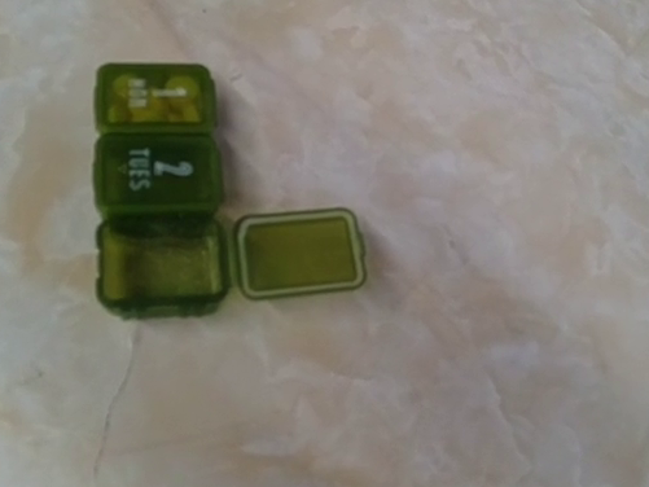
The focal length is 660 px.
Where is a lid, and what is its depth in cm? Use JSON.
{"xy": [140, 97], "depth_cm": 21.5}
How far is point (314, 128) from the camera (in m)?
0.260
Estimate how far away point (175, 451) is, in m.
0.195
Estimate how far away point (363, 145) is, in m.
0.263
